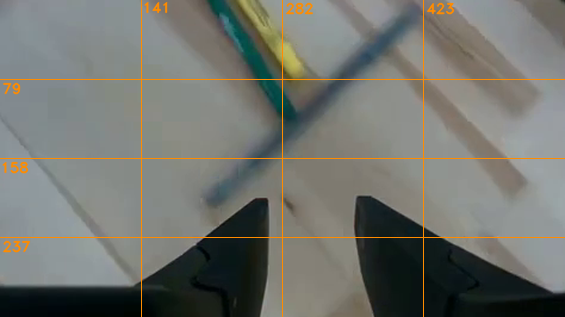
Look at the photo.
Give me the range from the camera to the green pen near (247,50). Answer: About 19.8 centimetres.
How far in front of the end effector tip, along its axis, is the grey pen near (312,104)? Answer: Around 9.8 centimetres forward.
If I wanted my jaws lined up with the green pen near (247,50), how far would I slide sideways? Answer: Estimate: 2.7 centimetres to the left.
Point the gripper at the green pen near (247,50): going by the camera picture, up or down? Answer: It has to go up to point at the green pen near (247,50).
